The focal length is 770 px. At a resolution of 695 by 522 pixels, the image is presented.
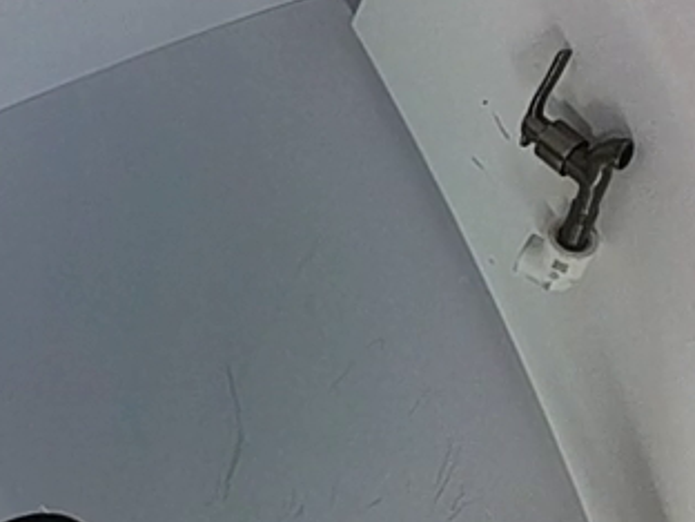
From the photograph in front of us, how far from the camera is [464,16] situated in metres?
0.569

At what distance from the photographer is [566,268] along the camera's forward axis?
1.712 feet

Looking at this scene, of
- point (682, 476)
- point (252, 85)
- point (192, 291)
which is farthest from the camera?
point (252, 85)

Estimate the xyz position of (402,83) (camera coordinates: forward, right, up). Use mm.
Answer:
(715, 54, 167)

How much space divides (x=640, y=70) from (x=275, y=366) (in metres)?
0.412

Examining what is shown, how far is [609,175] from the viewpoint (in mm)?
470

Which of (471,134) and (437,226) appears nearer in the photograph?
(471,134)

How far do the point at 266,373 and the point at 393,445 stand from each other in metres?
0.135

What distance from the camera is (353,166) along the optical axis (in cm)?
73.9

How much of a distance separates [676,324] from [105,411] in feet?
1.544

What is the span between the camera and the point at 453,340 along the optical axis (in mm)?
725

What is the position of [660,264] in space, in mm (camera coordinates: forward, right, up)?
(470, 203, -1)

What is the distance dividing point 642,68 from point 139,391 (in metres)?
0.484

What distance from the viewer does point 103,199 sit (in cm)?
68.2

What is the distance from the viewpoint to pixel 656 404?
528 millimetres

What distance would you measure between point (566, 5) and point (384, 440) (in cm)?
41.4

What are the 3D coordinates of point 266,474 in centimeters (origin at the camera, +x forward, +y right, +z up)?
(66.4, -7.0, -19.0)

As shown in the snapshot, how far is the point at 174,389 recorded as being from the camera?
662 millimetres

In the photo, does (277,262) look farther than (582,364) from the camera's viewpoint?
Yes

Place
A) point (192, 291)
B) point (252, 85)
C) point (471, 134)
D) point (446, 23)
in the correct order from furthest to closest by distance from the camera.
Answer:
1. point (252, 85)
2. point (192, 291)
3. point (471, 134)
4. point (446, 23)

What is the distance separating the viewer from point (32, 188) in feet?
2.198

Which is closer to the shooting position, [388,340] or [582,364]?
[582,364]

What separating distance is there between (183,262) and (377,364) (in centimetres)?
20.1
